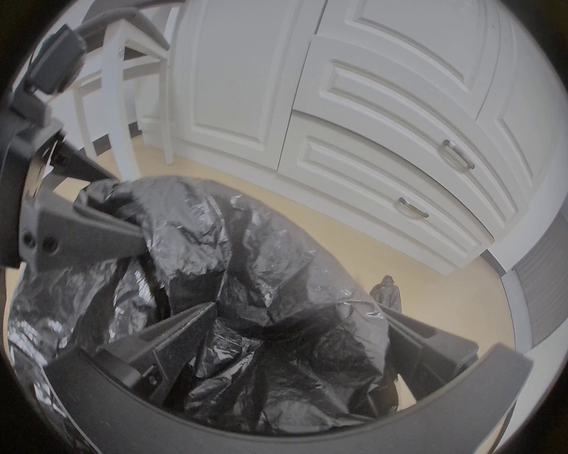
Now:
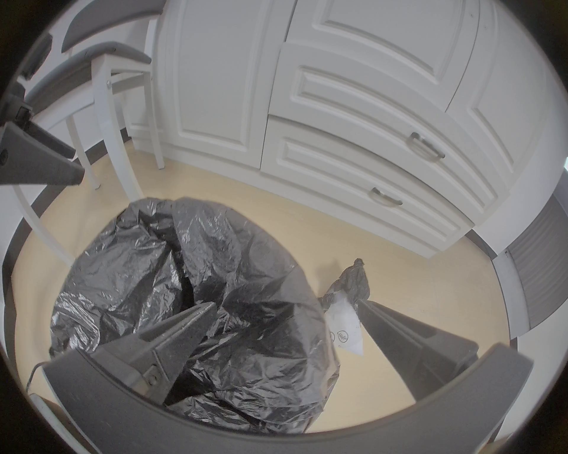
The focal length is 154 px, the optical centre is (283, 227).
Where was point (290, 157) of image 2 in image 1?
[312, 159]
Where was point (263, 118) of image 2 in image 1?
[286, 113]
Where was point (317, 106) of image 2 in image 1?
[347, 104]
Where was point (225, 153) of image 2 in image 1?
[240, 151]
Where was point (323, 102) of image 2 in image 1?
[354, 100]
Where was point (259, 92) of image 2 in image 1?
[284, 86]
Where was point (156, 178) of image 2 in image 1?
[163, 173]
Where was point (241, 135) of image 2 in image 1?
[260, 131]
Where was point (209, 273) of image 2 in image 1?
moved
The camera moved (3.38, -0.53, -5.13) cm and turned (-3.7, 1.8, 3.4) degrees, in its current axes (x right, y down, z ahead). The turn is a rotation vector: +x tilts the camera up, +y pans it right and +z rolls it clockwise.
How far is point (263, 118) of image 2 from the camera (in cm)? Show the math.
Same point in image 1: (286, 113)
Lens distortion: too large to triangulate
Depth ≈ 35.7 cm
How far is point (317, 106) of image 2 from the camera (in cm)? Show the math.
Same point in image 1: (347, 104)
Lens distortion: too large to triangulate
Depth ≈ 29.5 cm
